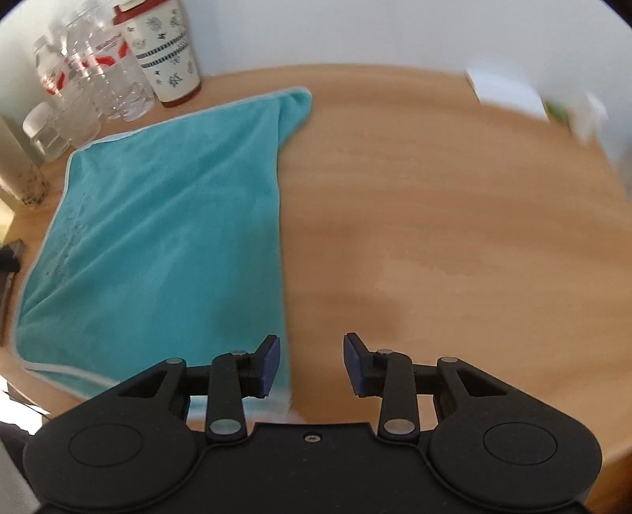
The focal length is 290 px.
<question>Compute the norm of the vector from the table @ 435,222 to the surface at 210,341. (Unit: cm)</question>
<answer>20.6 cm</answer>
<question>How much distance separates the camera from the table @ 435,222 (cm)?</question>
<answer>23.5 cm</answer>
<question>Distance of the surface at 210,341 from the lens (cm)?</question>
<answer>21.2 cm</answer>
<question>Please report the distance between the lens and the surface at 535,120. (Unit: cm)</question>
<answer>28.1 cm</answer>
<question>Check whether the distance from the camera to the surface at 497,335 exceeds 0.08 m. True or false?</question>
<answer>true</answer>
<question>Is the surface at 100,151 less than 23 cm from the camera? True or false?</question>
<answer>false</answer>
